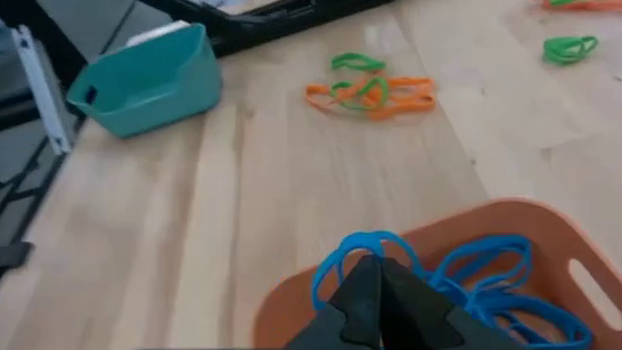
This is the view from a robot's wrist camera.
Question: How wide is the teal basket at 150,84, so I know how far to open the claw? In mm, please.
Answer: 148 millimeters wide.

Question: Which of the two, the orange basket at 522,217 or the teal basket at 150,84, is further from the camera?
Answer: The teal basket lies farther out.

